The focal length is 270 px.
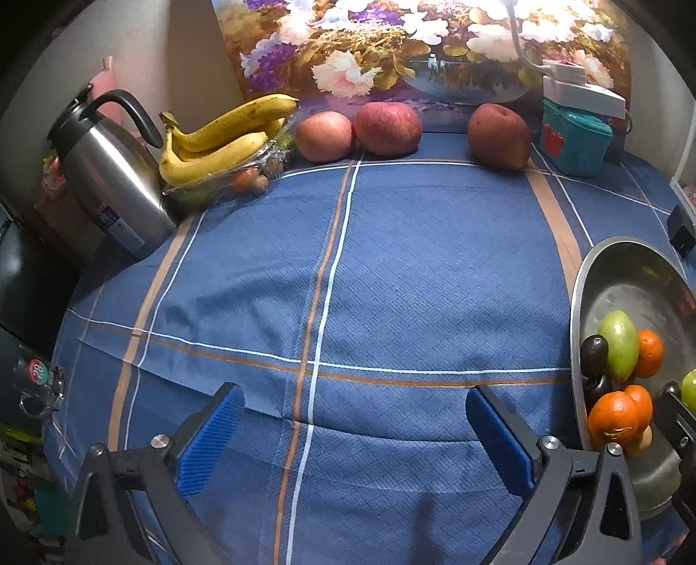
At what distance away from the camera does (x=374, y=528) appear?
0.121m

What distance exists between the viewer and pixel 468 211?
0.213 meters

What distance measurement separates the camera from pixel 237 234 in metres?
0.266

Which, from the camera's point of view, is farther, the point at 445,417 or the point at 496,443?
the point at 445,417

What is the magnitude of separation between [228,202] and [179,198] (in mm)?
81

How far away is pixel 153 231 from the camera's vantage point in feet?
0.950

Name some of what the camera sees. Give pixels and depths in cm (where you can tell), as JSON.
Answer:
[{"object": "flower painting", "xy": [413, 44]}, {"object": "bare blue tablecloth", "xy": [413, 270], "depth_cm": 19.9}, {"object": "steel kettle", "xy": [111, 178]}]

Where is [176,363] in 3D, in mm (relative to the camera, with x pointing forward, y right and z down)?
(204, -162, 53)

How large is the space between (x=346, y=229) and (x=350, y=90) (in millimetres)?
214

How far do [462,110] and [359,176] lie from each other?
178mm

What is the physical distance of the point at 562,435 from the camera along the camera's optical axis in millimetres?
118

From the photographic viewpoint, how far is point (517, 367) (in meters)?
0.149

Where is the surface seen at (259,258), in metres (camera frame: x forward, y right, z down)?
(0.241, -0.089, -0.045)

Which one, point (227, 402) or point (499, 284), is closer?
point (227, 402)

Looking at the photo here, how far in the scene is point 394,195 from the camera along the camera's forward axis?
9.46 inches

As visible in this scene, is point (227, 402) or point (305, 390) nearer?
point (227, 402)

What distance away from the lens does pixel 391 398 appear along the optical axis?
0.159 meters

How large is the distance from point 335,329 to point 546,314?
0.157m
